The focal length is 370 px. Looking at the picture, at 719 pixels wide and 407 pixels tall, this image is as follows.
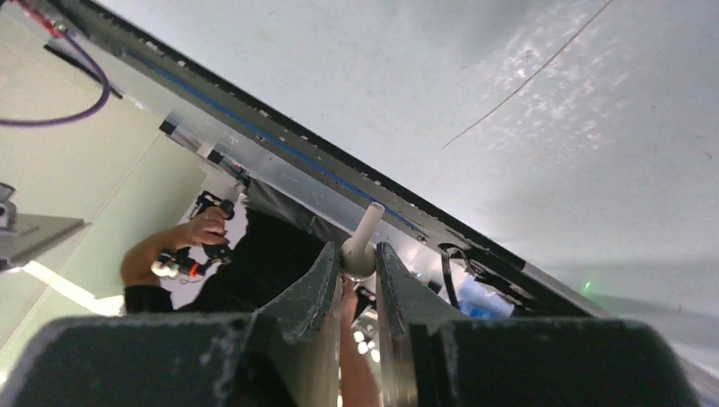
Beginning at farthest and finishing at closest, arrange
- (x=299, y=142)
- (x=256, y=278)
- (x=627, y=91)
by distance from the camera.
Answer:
(x=256, y=278) → (x=299, y=142) → (x=627, y=91)

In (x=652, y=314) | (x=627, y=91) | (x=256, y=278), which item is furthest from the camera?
(x=256, y=278)

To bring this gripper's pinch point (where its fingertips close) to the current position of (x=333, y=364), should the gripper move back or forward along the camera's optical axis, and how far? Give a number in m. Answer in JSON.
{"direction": "back", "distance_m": 0.075}

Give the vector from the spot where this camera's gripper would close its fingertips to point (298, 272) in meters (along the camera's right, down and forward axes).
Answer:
(-0.172, 0.163, 0.827)

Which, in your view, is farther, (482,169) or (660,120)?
(482,169)

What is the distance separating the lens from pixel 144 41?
0.281 metres

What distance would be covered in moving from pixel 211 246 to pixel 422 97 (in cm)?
84.9

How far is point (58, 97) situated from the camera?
1099 millimetres

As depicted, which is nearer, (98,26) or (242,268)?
(98,26)

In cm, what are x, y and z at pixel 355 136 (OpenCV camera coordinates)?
(-0.4, -4.1, 21.9)

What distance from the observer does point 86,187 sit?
4.239ft

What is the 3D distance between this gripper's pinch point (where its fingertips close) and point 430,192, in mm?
101

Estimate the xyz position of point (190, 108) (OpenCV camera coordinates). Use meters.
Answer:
(-0.216, -0.120, 0.454)

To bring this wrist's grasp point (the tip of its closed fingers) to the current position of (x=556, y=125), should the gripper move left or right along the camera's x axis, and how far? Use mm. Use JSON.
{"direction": "right", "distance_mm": 59}

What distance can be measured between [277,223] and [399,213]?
747mm

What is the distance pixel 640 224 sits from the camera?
13.3 cm

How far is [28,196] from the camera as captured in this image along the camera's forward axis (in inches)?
46.70

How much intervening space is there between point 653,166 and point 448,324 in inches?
3.96

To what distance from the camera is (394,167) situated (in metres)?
0.233

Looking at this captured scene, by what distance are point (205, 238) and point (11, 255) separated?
0.348 m

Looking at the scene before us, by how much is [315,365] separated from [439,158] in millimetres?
141

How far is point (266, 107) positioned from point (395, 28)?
0.181 meters

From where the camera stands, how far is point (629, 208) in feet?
0.420

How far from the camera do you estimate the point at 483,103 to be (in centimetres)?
12.0

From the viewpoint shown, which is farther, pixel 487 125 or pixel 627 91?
pixel 487 125

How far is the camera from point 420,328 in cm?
4.2

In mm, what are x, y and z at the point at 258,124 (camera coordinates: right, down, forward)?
(-92, -71, 320)
